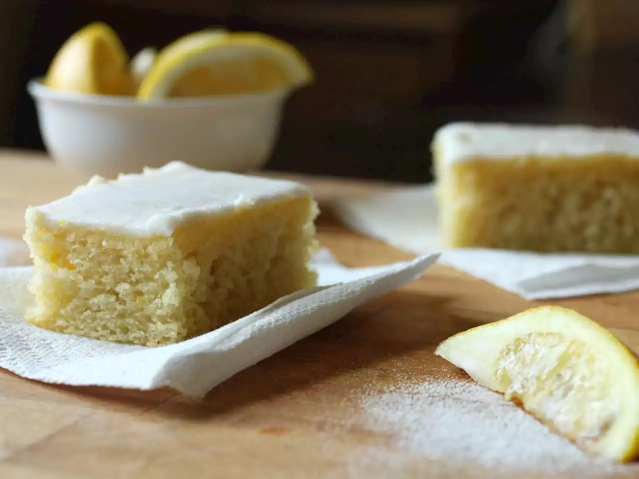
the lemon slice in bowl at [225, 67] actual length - 6.7 centimetres.
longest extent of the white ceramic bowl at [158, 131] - 9.9 centimetres.
